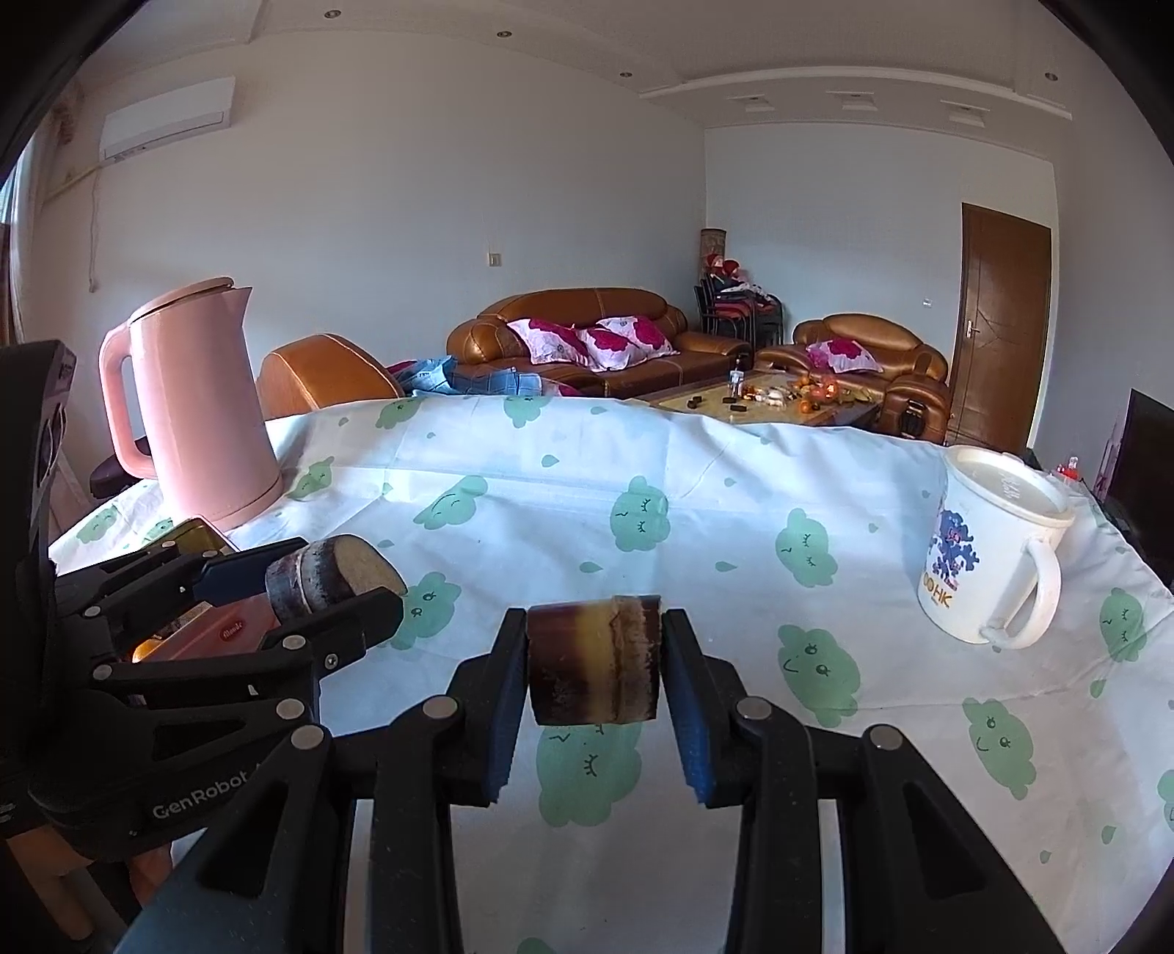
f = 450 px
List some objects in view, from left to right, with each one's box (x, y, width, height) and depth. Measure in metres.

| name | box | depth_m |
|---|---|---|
| brown leather armchair | [256, 334, 148, 86] | 1.149 |
| brown leather sofa | [447, 288, 304, 110] | 2.375 |
| pink floral pillow | [508, 318, 83, 49] | 2.353 |
| pink floral pillow | [576, 324, 74, 47] | 2.561 |
| pink floral pillow | [597, 316, 82, 41] | 2.901 |
| wooden coffee table | [637, 371, 246, 56] | 1.787 |
| brown leather sofa | [755, 313, 197, 131] | 2.396 |
| pink floral pillow | [806, 338, 77, 36] | 2.775 |

